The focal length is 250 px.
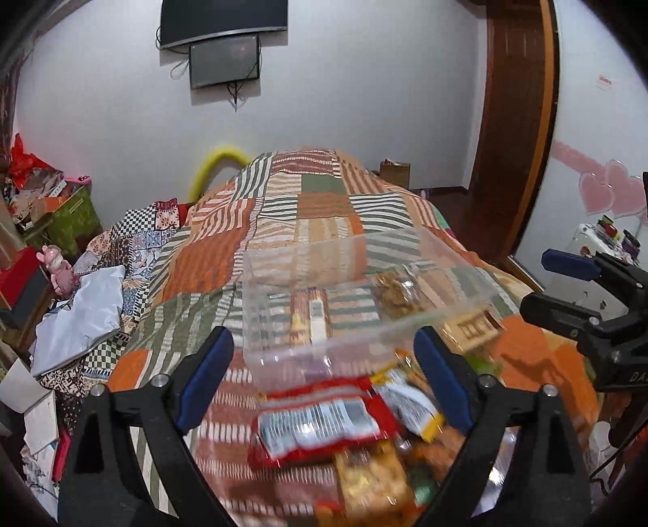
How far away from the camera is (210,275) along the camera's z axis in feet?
1.207

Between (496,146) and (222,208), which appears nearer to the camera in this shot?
(222,208)

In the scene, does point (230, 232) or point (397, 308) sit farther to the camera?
point (230, 232)

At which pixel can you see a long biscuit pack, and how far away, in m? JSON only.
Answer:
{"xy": [309, 316], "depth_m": 0.270}

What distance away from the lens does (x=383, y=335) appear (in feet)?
0.654

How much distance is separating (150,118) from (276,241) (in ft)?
4.571

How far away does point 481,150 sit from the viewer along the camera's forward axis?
5.823 feet

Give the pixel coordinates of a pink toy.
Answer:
(56, 267)

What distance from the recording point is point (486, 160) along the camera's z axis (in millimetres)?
1755

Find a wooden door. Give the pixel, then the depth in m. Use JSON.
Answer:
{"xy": [514, 121], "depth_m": 1.305}

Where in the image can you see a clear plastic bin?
[259, 283]

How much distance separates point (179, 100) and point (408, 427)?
1.648 meters

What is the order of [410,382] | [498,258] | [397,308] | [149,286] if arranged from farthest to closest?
1. [498,258]
2. [149,286]
3. [397,308]
4. [410,382]

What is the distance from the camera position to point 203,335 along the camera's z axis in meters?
0.276

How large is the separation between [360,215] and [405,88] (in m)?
1.576

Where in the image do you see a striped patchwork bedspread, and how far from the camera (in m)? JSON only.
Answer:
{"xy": [307, 202], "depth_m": 0.532}

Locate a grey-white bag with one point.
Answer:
[81,307]

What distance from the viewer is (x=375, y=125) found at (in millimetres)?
1540

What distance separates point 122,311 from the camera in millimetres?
491

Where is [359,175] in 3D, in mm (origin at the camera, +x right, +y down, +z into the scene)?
(98, -245, 677)

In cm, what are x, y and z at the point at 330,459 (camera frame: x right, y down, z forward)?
(0.5, 16.6, 16.2)

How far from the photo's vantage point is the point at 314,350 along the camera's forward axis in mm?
186

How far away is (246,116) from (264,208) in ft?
3.584
